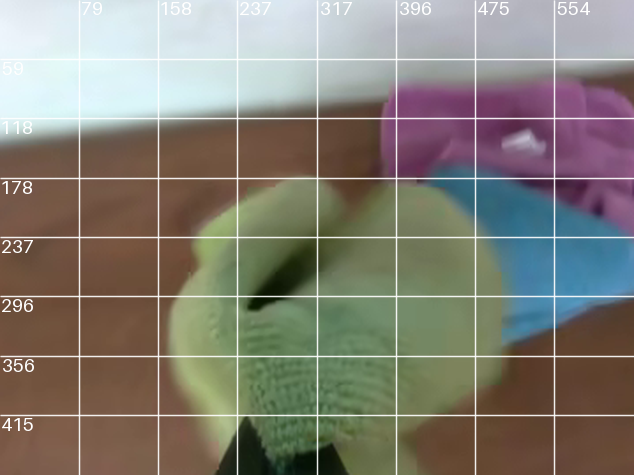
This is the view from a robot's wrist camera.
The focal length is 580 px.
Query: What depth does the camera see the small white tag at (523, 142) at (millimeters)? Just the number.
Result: 444
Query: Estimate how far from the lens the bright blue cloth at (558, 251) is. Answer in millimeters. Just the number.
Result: 392
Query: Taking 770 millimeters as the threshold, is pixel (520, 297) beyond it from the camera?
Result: nope
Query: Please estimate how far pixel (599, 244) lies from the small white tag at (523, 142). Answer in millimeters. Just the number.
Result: 99
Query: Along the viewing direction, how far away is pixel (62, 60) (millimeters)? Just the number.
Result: 445
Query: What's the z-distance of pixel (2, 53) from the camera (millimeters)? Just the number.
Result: 429
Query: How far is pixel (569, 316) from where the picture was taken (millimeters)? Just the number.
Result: 420
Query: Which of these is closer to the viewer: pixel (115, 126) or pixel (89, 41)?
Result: pixel (89, 41)
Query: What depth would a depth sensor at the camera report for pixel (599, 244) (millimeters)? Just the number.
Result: 389
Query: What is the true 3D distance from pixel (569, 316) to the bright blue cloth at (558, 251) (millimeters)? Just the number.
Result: 58
